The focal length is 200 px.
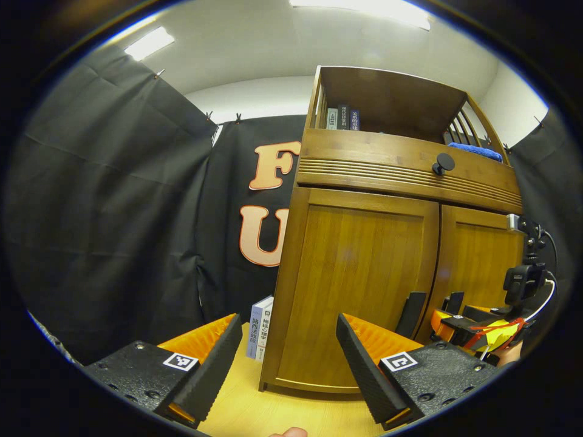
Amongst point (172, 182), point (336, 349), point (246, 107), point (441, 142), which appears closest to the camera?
point (336, 349)

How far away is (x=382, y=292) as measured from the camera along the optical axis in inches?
10.53

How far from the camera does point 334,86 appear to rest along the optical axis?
1.723ft

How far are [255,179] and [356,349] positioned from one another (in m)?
0.94

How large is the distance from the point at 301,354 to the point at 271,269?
0.62 meters

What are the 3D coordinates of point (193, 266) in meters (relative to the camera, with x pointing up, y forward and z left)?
(-0.269, 0.847, 0.485)

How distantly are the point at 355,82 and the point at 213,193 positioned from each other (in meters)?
0.87

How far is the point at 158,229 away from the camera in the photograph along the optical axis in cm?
72.1

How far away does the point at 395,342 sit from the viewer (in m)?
0.08

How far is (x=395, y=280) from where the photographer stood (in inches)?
10.43

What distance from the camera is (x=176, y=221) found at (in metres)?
0.82

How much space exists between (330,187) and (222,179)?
795 mm

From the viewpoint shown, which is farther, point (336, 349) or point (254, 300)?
point (254, 300)

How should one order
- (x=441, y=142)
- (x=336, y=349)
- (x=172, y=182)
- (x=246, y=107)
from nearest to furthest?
(x=336, y=349)
(x=441, y=142)
(x=172, y=182)
(x=246, y=107)

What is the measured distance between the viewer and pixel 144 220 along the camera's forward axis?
65.0 centimetres

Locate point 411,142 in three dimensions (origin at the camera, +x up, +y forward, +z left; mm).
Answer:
(169, 298, -232)

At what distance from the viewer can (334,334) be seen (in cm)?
27.3

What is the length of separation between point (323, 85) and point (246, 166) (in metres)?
0.61

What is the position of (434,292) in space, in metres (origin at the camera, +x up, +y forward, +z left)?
(-0.138, 0.234, -0.236)

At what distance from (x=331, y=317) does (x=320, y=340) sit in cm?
5.8

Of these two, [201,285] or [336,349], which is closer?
[336,349]

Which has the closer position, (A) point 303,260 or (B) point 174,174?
(A) point 303,260

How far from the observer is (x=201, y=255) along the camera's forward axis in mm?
898
